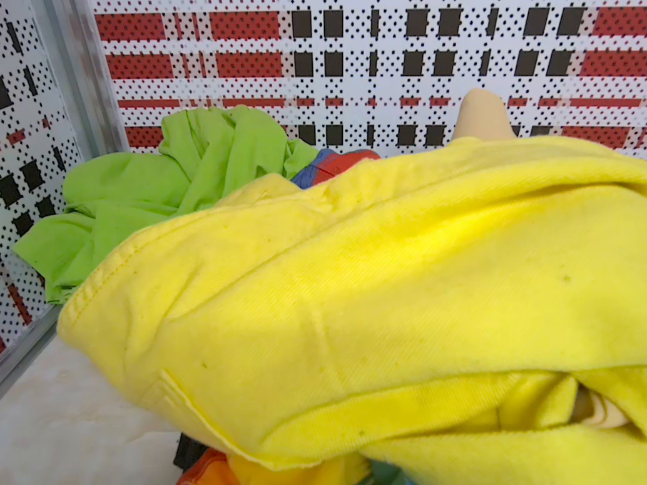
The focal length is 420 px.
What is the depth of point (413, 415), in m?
0.139
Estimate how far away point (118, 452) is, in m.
0.242
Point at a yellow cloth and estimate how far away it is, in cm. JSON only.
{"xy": [392, 314], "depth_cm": 14.0}
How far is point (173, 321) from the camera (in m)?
0.171
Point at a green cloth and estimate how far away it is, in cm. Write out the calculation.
Position in the image: (221, 147)
Edges: (24, 259), (275, 122)
Apparent span = √((275 - 24)² + (259 - 122)²) = 286 px
True span ≈ 24.1 cm
Depth = focal length × true span / apparent span = 420 × 24.1 / 286 = 35.4 cm
